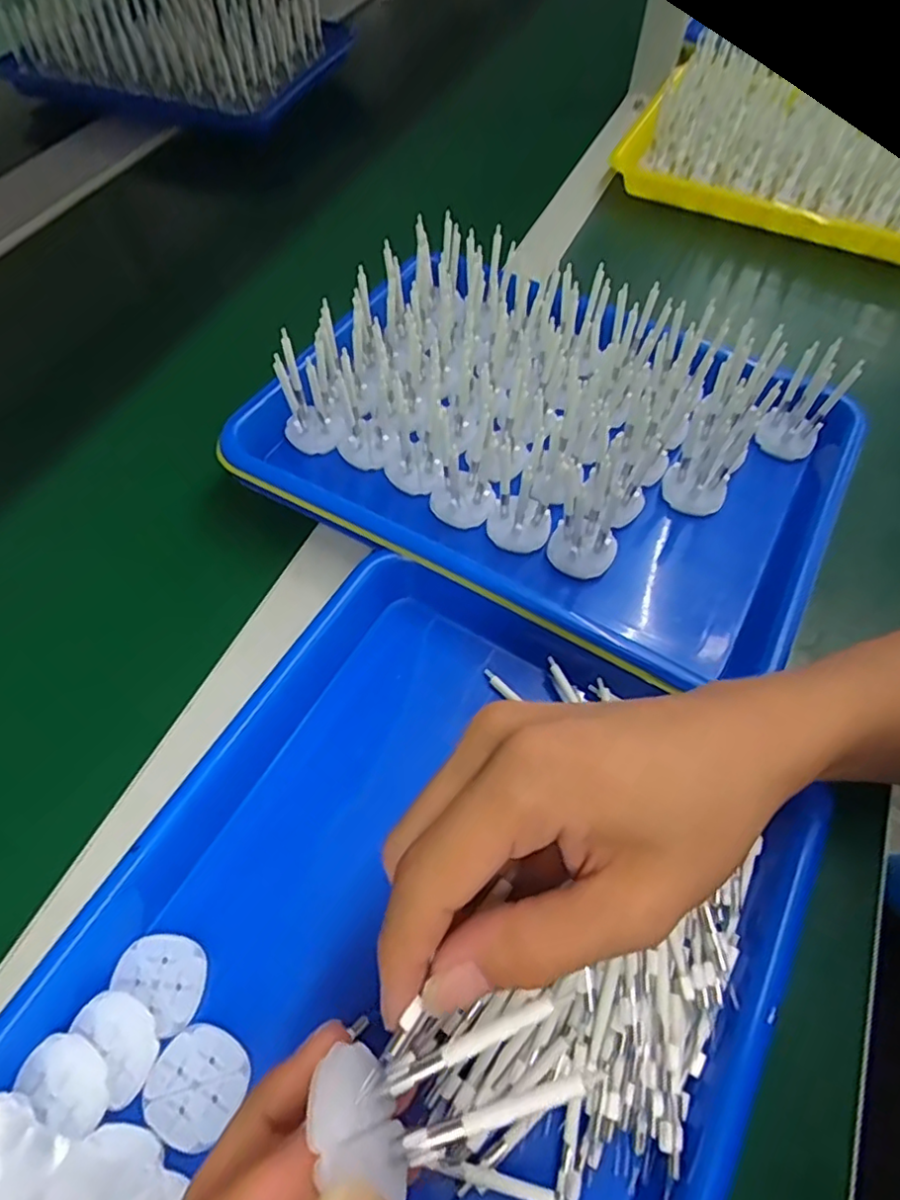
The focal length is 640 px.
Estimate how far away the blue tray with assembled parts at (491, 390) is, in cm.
38.4
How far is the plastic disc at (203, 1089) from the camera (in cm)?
23.9
